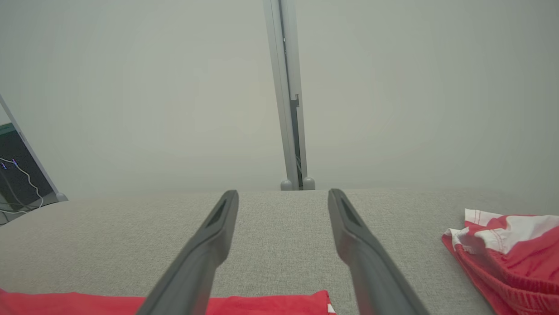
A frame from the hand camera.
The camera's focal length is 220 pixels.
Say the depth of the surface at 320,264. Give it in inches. 9.6 inches
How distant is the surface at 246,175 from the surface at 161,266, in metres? 0.480 metres
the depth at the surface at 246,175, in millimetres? 740 millimetres
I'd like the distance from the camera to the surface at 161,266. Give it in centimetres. 26.7 centimetres
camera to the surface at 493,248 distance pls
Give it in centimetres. 19.0 centimetres
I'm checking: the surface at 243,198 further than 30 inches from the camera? no
